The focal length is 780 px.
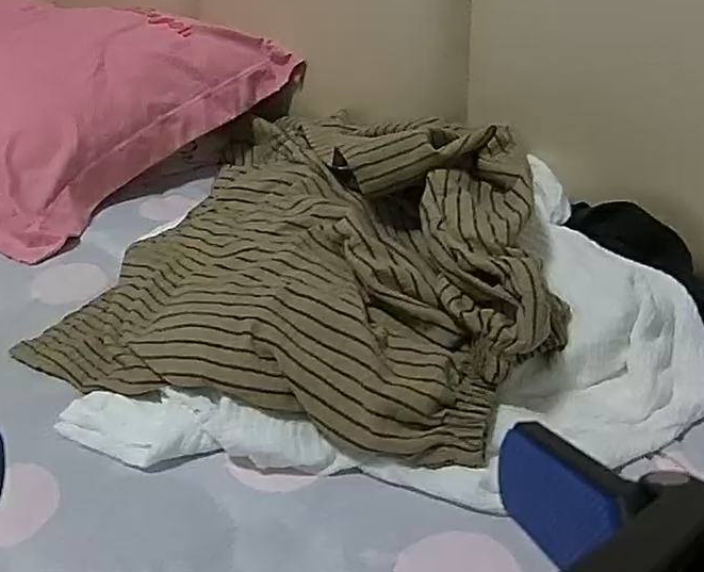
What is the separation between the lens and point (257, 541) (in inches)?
16.56

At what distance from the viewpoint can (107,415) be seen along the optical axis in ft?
1.65

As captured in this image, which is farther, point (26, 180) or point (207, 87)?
point (207, 87)

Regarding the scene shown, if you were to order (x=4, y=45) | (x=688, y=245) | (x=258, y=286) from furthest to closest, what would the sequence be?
1. (x=4, y=45)
2. (x=688, y=245)
3. (x=258, y=286)

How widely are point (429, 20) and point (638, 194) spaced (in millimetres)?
273

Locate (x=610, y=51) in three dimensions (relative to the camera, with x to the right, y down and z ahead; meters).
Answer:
(0.234, -0.204, 0.663)

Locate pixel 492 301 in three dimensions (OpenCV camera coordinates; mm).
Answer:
(90, 11, 504)

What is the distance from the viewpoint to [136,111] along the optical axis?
0.82 m

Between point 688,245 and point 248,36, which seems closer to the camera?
point 688,245

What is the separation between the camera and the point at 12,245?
0.72m

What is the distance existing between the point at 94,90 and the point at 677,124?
1.944 feet

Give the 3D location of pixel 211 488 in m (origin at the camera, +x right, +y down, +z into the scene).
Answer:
(-0.081, 0.121, 0.458)

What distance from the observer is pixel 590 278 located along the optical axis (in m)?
0.57

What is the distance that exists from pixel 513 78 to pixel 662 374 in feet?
1.12

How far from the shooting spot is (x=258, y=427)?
0.47 metres

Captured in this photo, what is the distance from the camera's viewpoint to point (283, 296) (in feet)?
1.66

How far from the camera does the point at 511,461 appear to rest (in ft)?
0.44

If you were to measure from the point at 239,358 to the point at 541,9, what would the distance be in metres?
0.44

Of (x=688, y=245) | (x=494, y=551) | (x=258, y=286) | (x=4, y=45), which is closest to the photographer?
(x=494, y=551)

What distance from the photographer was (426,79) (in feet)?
2.63

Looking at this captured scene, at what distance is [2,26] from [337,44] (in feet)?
1.51

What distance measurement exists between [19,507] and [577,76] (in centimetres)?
57.8

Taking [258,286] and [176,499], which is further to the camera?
[258,286]
